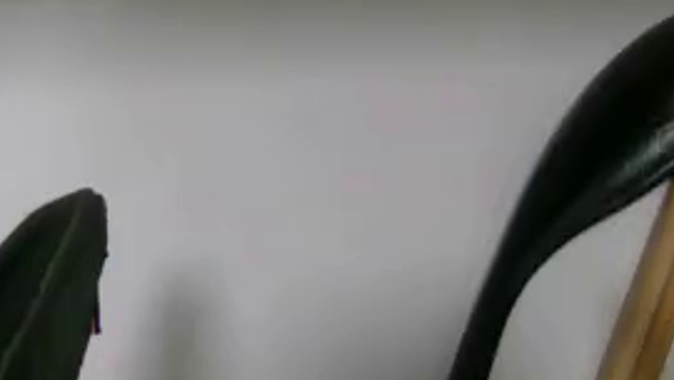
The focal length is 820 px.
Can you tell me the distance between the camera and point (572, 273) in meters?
0.198

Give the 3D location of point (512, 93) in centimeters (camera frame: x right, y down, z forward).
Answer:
(4.3, -2.3, 20.1)

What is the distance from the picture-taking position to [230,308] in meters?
0.191

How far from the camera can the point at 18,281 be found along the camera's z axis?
100 mm

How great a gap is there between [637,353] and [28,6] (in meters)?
0.166

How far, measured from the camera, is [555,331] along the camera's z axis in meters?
0.197

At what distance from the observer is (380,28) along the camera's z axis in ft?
0.657

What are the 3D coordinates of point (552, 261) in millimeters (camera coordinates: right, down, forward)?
(52, 17, 197)

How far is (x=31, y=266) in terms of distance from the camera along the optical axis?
0.103 m

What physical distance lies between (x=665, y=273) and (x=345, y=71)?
9.2 cm

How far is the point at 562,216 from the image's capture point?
0.189 metres

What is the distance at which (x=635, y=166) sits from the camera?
7.41 inches

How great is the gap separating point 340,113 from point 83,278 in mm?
96

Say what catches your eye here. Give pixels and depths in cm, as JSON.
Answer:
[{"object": "black spoon", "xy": [577, 181], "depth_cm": 18.9}]

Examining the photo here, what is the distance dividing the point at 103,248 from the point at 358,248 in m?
0.082
